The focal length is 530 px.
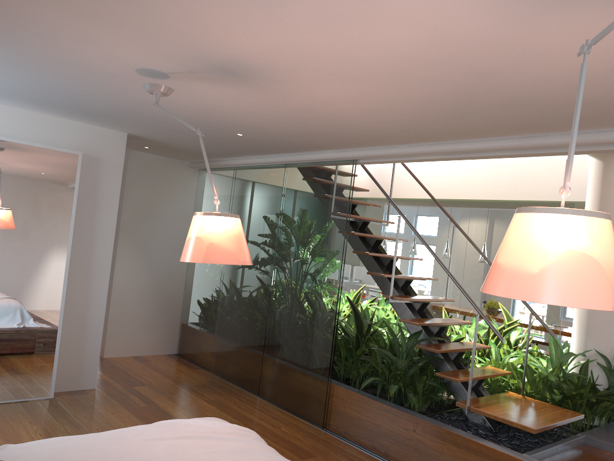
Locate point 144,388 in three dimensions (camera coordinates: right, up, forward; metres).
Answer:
(-1.53, -1.49, 5.00)

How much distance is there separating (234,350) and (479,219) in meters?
3.22

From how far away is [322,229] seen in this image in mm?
4701

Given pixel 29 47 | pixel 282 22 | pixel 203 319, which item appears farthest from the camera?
pixel 203 319

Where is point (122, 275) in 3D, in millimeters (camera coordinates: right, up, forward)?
(-2086, -512, 6015)

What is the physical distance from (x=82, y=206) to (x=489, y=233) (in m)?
4.38

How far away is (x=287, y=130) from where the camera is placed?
3.93 metres

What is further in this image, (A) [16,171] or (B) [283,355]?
(B) [283,355]

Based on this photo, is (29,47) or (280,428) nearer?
(29,47)

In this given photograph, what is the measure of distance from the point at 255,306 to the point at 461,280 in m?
2.62

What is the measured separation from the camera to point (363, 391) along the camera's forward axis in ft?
14.9

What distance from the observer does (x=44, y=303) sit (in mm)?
4392

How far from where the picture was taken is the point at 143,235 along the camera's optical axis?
615 cm

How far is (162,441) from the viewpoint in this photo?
7.92 ft

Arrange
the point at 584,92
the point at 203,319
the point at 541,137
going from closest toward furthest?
the point at 584,92 → the point at 541,137 → the point at 203,319

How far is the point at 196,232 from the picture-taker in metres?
2.49

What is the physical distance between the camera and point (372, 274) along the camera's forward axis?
14.9 feet

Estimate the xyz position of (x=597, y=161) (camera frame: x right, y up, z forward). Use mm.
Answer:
(2436, 576, 4458)

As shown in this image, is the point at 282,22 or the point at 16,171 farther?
the point at 16,171

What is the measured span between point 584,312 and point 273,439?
9.00 ft

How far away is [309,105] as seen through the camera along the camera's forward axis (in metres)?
3.14

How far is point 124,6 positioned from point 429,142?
2367mm

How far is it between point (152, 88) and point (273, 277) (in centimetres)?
271
